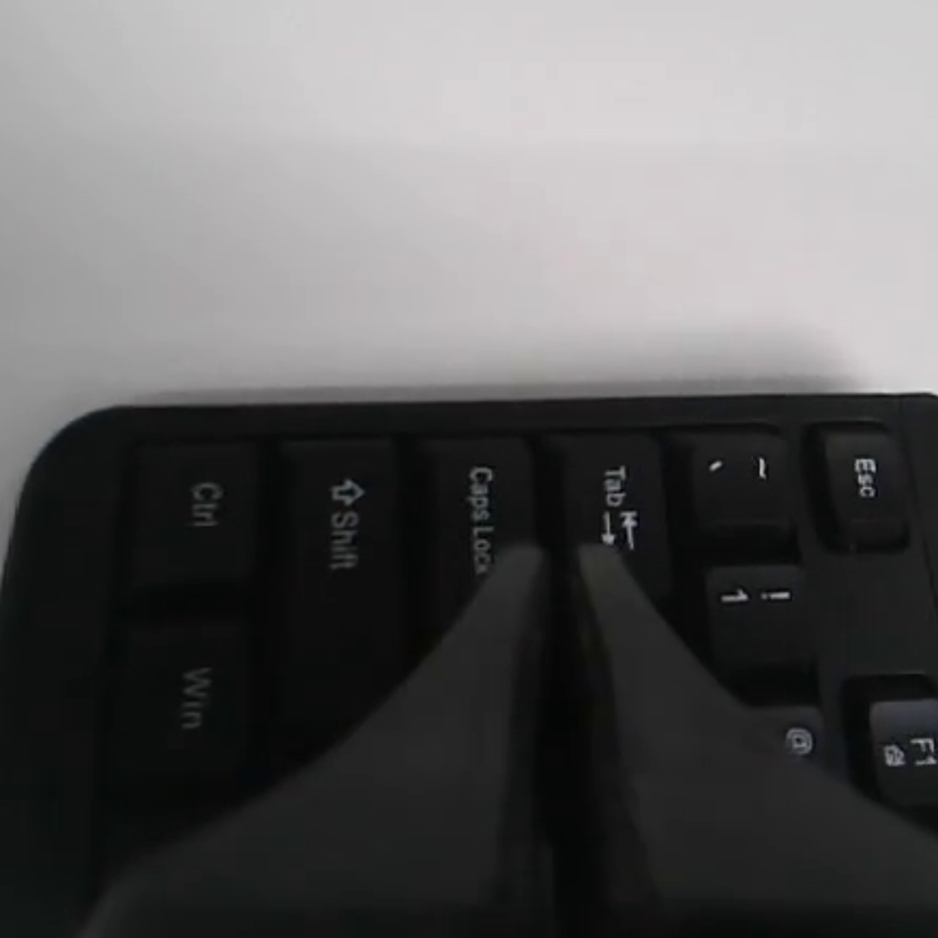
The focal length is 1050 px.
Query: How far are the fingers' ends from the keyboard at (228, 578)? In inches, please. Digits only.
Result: 1.9
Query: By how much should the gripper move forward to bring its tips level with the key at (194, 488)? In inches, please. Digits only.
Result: 1.2
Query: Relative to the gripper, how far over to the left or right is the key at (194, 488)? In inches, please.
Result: left 1.9
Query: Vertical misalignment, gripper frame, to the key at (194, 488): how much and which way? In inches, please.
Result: up 0.3
